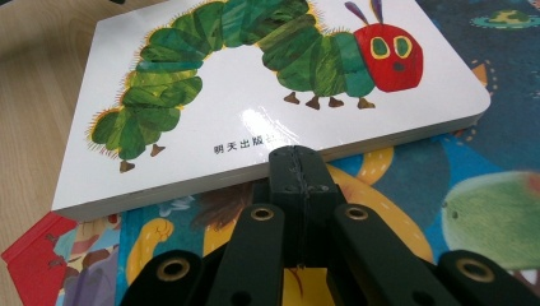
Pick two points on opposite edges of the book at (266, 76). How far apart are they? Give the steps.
True span ≈ 16.3 cm
Edges: (72, 124), (441, 34)
Apparent span = √((441 - 72)² + (124 - 34)²) = 380 px
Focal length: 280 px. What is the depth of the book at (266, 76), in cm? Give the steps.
Distance = focal length · true span / apparent span = 280 · 16.3 / 380 = 12.0 cm
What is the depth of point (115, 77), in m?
0.14
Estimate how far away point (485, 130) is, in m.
0.11
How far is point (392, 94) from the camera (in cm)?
10.0
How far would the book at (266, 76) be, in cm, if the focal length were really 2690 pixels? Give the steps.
Distance = focal length · true span / apparent span = 2690 · 16.3 / 380 = 115.4 cm
